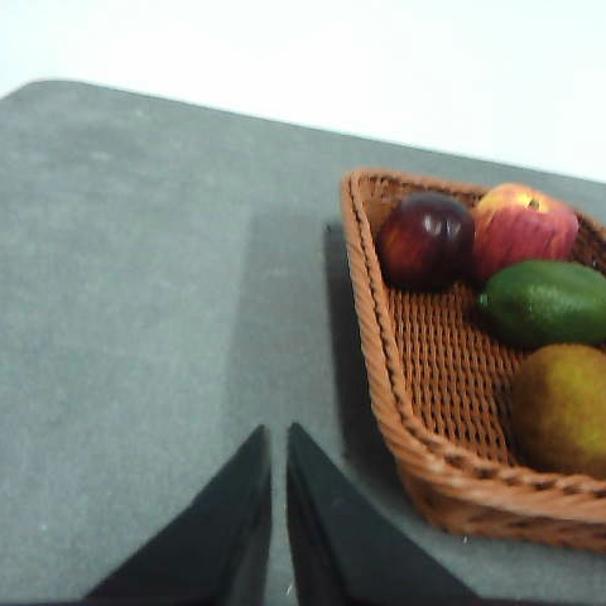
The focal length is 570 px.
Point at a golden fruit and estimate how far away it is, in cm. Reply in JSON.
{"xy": [581, 412], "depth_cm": 25.0}
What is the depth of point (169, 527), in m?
0.083
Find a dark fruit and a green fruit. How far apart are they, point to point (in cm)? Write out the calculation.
Dark fruit: at (426, 240), depth ≈ 36.3 cm
Green fruit: at (549, 302), depth ≈ 33.0 cm
Gap in the image plane ≈ 7.3 cm
Depth gap = 36.3 - 33.0 = 3.3 cm
Straight-line distance = √(gap in the image plane² + depth gap²) = √(7.3² + 3.3²) = 8.0 cm
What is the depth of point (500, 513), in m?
0.225
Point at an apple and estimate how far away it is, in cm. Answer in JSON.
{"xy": [524, 229], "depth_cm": 36.7}
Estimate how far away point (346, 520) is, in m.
0.083
